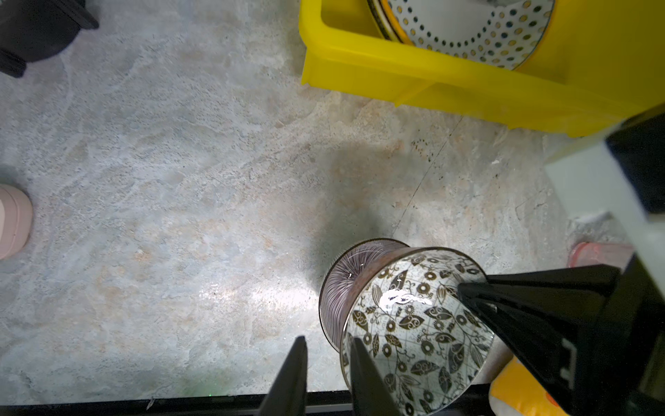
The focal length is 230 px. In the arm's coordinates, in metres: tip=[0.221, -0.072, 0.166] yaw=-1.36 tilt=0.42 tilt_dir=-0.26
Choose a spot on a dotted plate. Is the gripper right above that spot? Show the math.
Dotted plate: at (465, 29)
Where the gripper would land: (294, 249)
Offset right in the picture ~ 0.166 m
Offset up in the picture ~ 0.206 m
Picture right, in the arm's axes = (cos(yaw), sin(yaw)) = (cos(-1.36), sin(-1.36)) = (0.209, -0.978)
Picture up, in the arm's axes = (-sin(yaw), cos(yaw)) = (0.978, 0.209)
Move = offset right * picture right + offset up * picture up = 0.166 * (0.209, -0.978) + 0.206 * (0.978, 0.209) = (0.236, -0.119) m
New position = tip + move = (0.221, -0.072) + (0.236, -0.119) = (0.457, -0.191) m
Distance to move = sqrt(0.236**2 + (-0.119)**2) = 0.264 m
Lined up (within 0.02 m)? 0.264 >= 0.02, so no
